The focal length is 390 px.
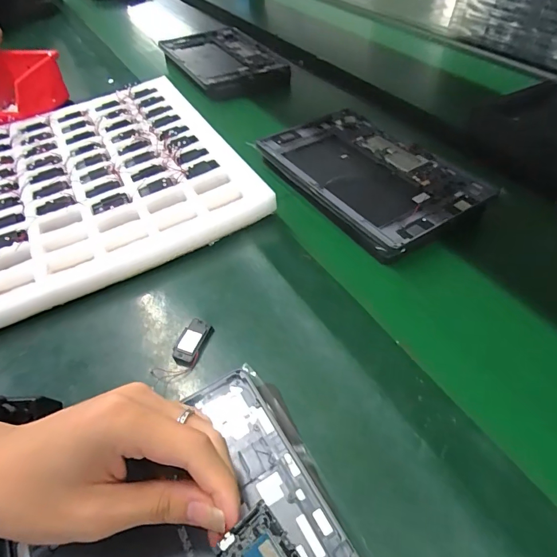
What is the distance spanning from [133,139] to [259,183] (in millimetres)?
202

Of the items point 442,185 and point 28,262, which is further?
point 442,185

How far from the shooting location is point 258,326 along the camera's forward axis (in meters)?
0.337

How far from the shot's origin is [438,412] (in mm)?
272

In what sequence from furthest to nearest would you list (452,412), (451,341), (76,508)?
(451,341)
(452,412)
(76,508)

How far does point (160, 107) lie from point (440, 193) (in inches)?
15.14

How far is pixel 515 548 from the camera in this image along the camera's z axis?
22.3 centimetres

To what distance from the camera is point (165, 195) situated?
0.405 metres

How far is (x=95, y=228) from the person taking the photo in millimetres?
389

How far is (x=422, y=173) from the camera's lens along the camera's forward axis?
433 mm

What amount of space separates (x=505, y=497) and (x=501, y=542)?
0.025 m

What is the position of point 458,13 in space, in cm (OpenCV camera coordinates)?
(36.1, -53.2, 78.0)

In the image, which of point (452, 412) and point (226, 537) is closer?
point (226, 537)

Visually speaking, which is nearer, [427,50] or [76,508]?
[76,508]

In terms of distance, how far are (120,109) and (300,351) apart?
44.2 centimetres

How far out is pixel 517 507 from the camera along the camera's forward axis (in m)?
0.234

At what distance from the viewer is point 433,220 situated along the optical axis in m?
0.376

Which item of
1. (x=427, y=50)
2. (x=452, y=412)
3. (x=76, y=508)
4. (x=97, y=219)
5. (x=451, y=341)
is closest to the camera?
(x=76, y=508)

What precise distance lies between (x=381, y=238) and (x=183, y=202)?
0.656 feet

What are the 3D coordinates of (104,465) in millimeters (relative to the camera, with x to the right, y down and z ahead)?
(-82, 89, 184)

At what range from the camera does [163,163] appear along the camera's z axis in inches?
17.74

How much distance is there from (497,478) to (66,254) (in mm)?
394

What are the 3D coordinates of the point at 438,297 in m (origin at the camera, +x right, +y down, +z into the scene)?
(0.143, 0.017, 0.349)
